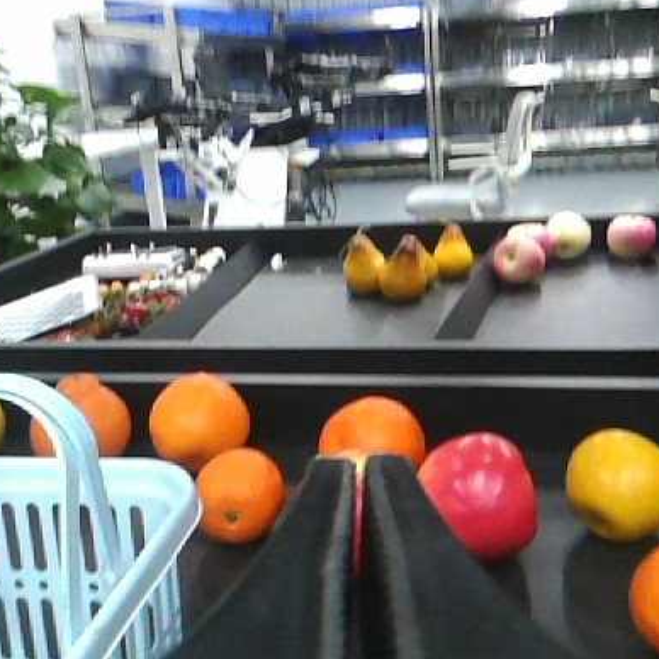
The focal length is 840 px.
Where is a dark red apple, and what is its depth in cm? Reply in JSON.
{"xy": [476, 478], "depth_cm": 59.4}
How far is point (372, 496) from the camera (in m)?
0.103
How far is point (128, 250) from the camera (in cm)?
159.9
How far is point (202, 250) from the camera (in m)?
1.637
